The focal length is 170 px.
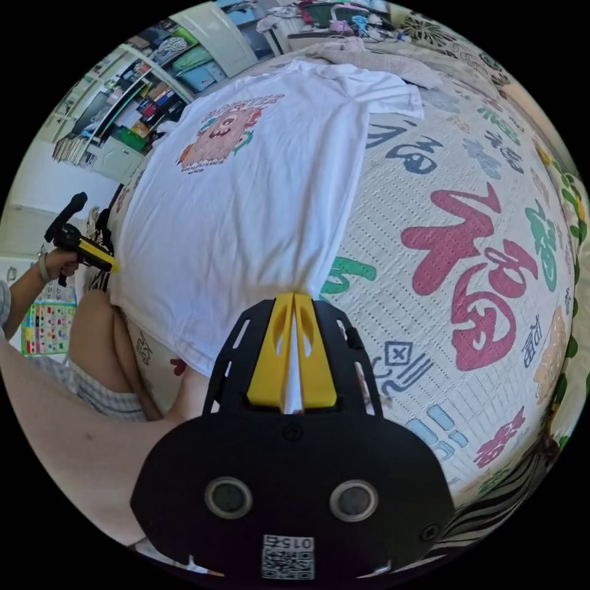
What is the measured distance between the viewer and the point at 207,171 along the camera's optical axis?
0.197 m

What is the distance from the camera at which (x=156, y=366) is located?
9.64 inches

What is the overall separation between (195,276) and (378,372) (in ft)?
0.745

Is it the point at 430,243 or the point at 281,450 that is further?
the point at 430,243

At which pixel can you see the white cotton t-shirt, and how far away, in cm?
(258, 203), 16.8 cm

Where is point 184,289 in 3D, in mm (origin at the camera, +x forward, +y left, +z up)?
(200, 146, 12)

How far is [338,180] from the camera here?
0.145 metres

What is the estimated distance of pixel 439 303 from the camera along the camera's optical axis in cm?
11.9

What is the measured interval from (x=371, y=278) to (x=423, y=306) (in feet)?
0.170

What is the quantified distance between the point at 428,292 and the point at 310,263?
0.351ft

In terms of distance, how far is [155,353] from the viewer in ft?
0.791

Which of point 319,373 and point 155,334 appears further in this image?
point 155,334

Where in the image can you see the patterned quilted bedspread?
(467, 258)

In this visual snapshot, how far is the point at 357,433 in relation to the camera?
4.3cm

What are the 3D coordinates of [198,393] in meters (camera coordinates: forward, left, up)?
(0.184, 0.126, -0.123)

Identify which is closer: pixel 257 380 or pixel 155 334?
pixel 257 380

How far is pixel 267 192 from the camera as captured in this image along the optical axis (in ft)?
0.545

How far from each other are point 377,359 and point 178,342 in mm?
259

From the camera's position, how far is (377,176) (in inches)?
5.32
